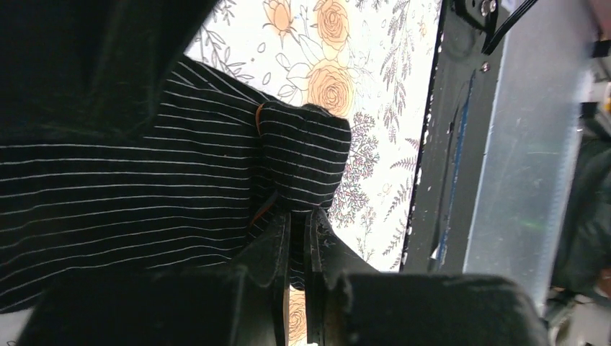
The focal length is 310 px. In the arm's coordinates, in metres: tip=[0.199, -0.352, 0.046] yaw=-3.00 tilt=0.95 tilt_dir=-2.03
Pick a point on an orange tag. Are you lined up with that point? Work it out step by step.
Orange tag: at (259, 119)
Going straight down, the gripper lands at: (265, 202)
Offset right in the picture ≈ -0.015 m
Offset up in the picture ≈ 0.046 m
Picture right, in the arm's axes = (cos(yaw), sin(yaw)) = (cos(-3.00), sin(-3.00)) = (-0.990, -0.141)
Picture up, in the arm's axes = (-sin(yaw), cos(yaw)) = (0.141, -0.990)
Move = offset right · picture right + offset up · picture up = -0.015 · (-0.990, -0.141) + 0.046 · (0.141, -0.990) = (0.021, -0.043) m
Goal = tip + move = (0.199, -0.352) + (0.021, -0.043) = (0.220, -0.395) m
Length of the move = √(0.021² + (-0.043)²) = 0.048 m
Lined up (within 0.02 m)? 0.048 ≥ 0.02, so no
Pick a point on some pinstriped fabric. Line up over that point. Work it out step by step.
Pinstriped fabric: at (145, 187)
Going straight down, the gripper lands at: (265, 202)
Offset right in the picture ≈ -0.064 m
Offset up in the picture ≈ 0.018 m
Picture right, in the arm's axes = (cos(yaw), sin(yaw)) = (cos(-3.00), sin(-3.00)) = (-0.990, -0.141)
Picture up, in the arm's axes = (-sin(yaw), cos(yaw)) = (0.141, -0.990)
Move = offset right · picture right + offset up · picture up = -0.064 · (-0.990, -0.141) + 0.018 · (0.141, -0.990) = (0.066, -0.009) m
Goal = tip + move = (0.199, -0.352) + (0.066, -0.009) = (0.265, -0.361) m
Length of the move = √(0.066² + (-0.009)²) = 0.067 m
Lined up already (within 0.02 m)? 0.067 ≥ 0.02, so no
